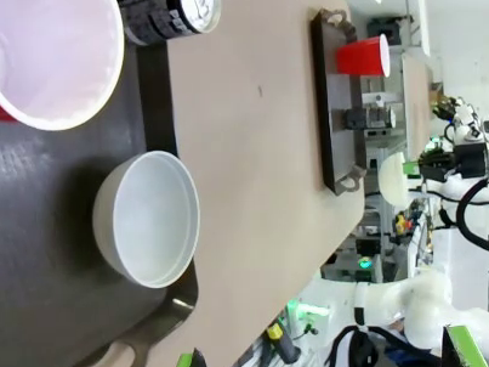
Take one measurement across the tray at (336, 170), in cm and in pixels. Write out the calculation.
Physical size ≈ 39.7 cm
Opposite edges: (331, 11), (346, 191)
Size in pixels = √((346 − 331)² + (191 − 11)²) = 181 px
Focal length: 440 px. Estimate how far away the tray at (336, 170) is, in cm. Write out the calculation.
Distance = focal length × physical size / size in pixels = 440 × 39.7 / 181 = 96.5 cm
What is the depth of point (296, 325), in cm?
103.5
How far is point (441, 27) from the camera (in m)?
4.75
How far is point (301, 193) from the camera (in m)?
0.79
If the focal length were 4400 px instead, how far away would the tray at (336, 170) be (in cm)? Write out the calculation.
Distance = focal length × physical size / size in pixels = 4400 × 39.7 / 181 = 965.1 cm
